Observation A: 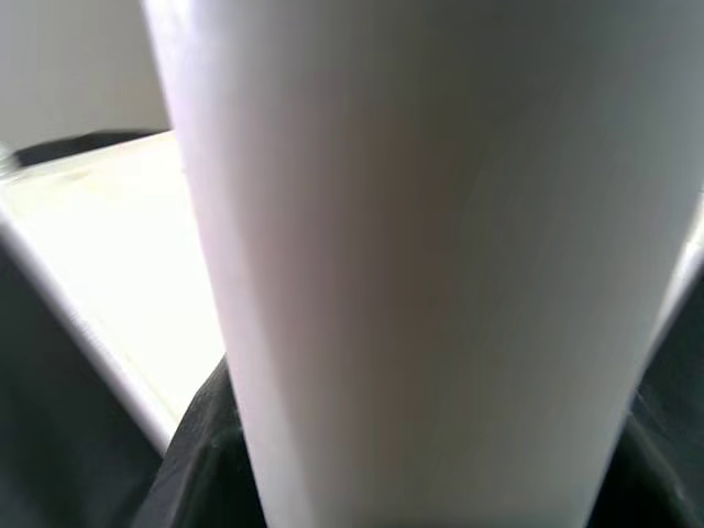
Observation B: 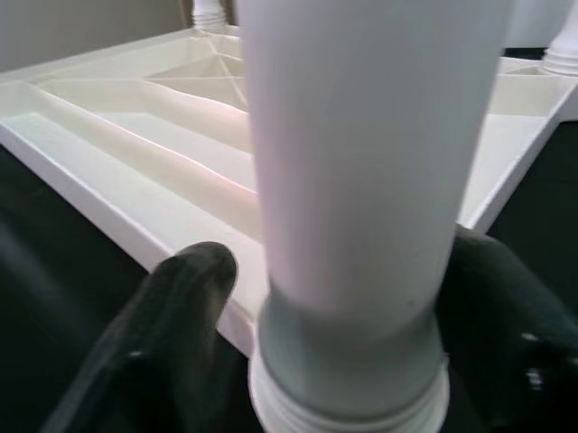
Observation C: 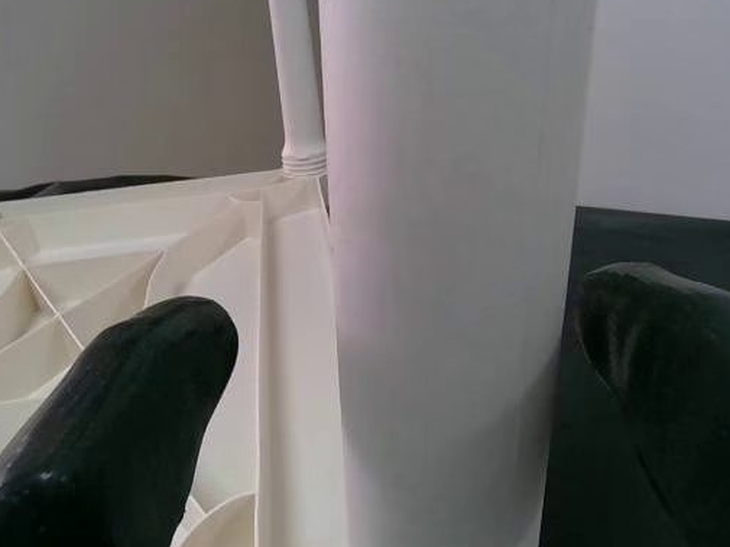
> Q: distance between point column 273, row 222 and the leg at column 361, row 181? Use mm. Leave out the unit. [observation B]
18
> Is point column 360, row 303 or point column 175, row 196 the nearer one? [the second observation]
point column 360, row 303
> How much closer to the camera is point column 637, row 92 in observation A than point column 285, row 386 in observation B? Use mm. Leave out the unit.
31
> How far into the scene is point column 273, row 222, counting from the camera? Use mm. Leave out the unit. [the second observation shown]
65
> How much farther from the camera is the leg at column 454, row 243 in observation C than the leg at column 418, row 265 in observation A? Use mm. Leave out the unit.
30
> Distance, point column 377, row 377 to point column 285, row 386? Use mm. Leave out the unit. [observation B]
19
